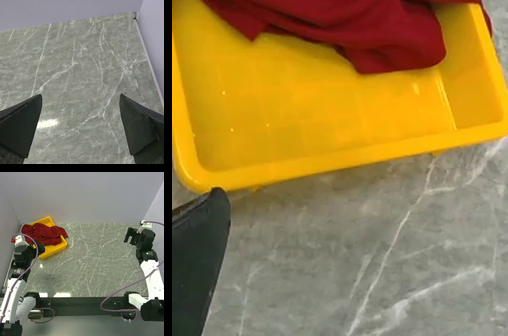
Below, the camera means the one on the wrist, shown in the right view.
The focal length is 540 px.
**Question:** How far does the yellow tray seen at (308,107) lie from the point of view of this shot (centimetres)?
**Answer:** 40.6

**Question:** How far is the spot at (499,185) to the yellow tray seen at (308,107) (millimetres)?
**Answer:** 180

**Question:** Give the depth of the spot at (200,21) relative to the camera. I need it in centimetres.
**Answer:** 38.9

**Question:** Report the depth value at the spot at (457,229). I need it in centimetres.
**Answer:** 42.9

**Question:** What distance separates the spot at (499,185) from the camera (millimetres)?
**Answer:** 455

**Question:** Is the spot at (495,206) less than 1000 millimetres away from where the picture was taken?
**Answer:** yes

